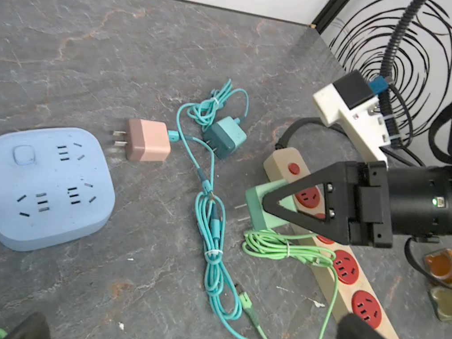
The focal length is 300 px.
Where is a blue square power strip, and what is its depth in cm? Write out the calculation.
Pixel: (47, 177)
Edges: (38, 129), (59, 243)
Span in the image = √((59 - 38)² + (243 - 129)²) = 116 px
Actual span ≈ 10.0 cm
Depth = focal length × actual span / span in the image = 300 × 10.0 / 116 = 25.9 cm
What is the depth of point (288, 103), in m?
0.543
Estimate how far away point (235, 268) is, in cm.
32.8
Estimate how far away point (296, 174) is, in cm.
40.2
